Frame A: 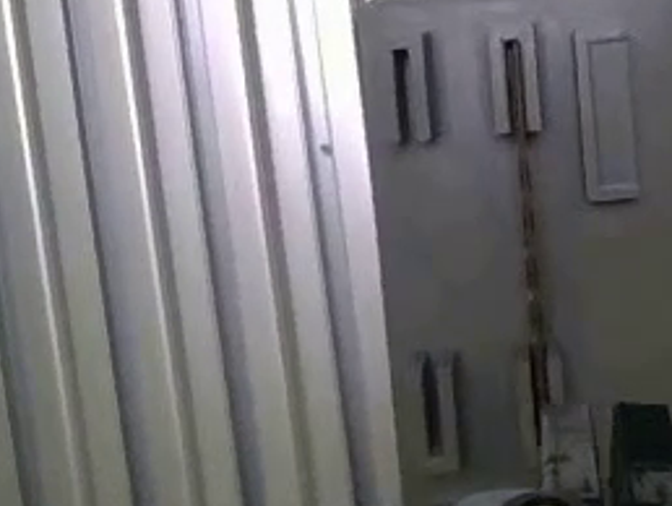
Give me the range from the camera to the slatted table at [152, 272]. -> 0.385 m.
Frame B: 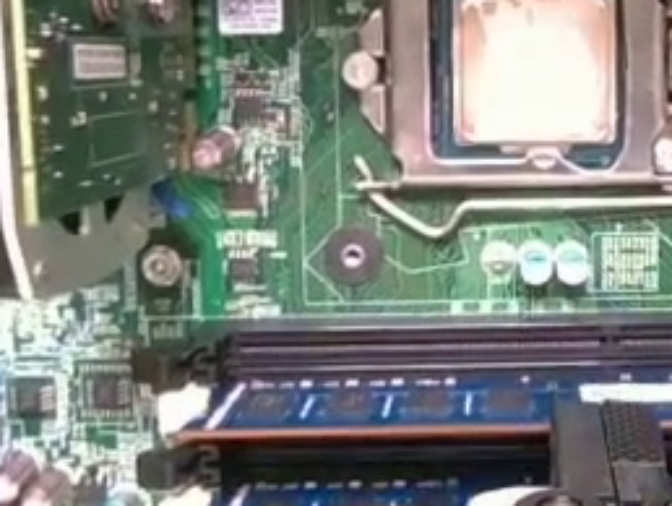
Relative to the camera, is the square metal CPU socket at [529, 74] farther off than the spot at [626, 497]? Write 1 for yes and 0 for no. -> 1
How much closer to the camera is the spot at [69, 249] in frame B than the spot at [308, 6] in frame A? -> 0.193 m.
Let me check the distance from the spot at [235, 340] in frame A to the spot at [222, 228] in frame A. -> 0.040 m.
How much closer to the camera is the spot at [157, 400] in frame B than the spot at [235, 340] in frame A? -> 0.159 m.
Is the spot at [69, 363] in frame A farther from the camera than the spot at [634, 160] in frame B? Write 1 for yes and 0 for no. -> 1
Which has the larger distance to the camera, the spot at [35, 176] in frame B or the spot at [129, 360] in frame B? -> The spot at [129, 360] in frame B.
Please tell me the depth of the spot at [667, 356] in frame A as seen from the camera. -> 0.349 m.
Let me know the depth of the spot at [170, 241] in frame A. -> 0.382 m.
